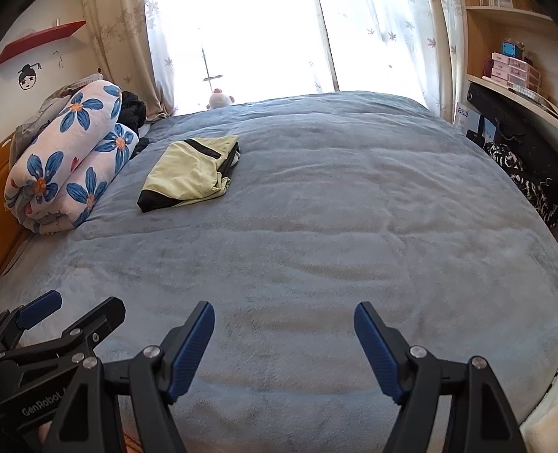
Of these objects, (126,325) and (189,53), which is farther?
(189,53)

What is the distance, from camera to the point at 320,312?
0.29 meters

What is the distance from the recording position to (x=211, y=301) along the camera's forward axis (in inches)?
12.59

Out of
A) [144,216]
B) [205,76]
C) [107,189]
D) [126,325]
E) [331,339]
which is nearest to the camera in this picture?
[331,339]

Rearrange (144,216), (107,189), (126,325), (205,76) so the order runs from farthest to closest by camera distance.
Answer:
(205,76) > (107,189) > (144,216) > (126,325)

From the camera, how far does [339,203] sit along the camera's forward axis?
44.6cm

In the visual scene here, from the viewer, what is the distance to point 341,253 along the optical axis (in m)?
0.35

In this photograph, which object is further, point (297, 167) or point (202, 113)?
point (202, 113)

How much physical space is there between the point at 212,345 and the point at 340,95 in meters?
1.22

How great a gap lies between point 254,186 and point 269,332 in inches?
13.81

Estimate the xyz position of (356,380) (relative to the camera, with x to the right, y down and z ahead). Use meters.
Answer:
(0.088, 0.174, 0.211)

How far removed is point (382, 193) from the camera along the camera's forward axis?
0.46 m

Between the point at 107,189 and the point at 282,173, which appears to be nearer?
the point at 282,173

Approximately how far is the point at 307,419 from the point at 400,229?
0.34 metres

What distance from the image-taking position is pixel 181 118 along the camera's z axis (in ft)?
3.94

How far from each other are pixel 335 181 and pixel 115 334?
0.53 meters

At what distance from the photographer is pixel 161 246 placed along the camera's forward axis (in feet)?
1.40

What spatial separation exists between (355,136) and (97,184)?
3.064 feet

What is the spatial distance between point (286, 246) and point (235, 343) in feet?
0.58

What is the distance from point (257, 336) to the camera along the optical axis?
27.3 cm

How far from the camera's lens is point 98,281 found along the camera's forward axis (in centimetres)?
37.8

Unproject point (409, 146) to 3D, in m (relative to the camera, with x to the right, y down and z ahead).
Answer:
(0.398, -0.255, 0.608)

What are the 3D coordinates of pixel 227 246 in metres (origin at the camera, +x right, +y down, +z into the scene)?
(-0.090, 0.035, 0.401)
